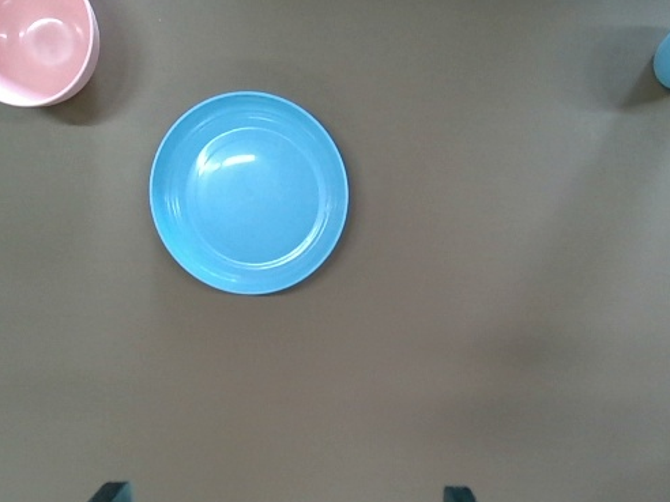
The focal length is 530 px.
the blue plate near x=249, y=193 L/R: left
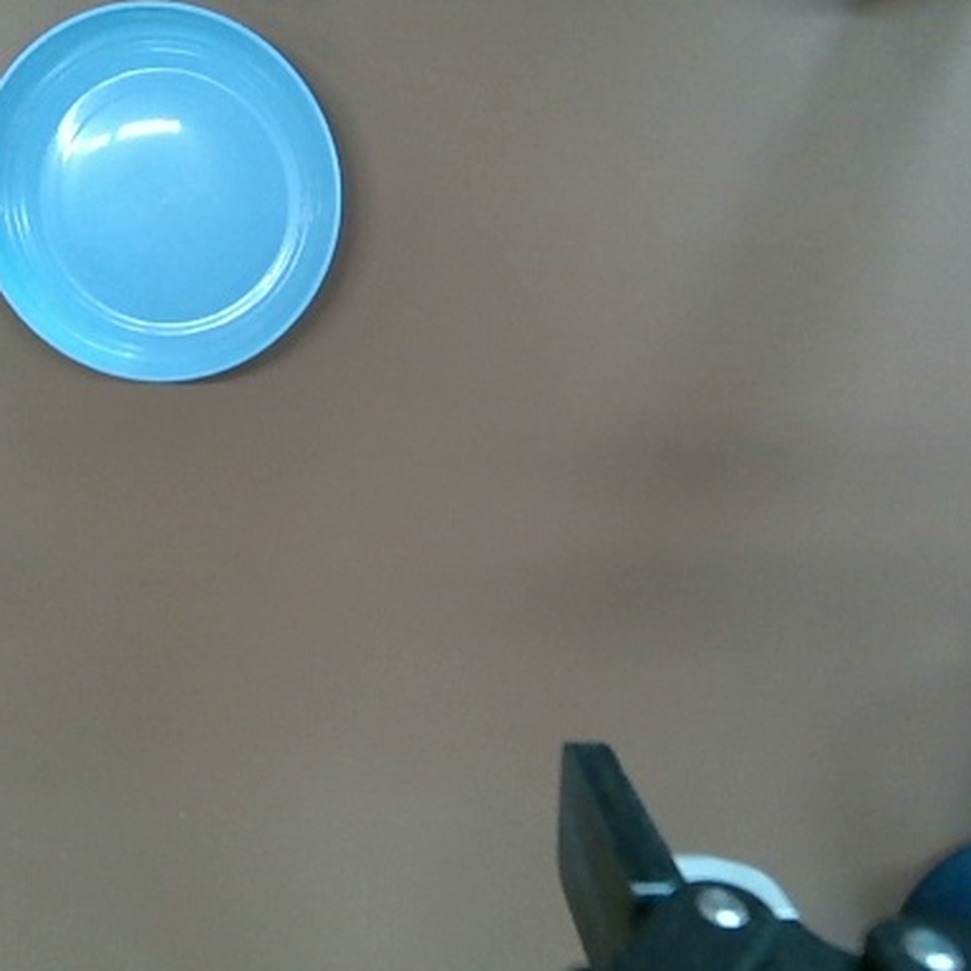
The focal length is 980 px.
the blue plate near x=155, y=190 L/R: left
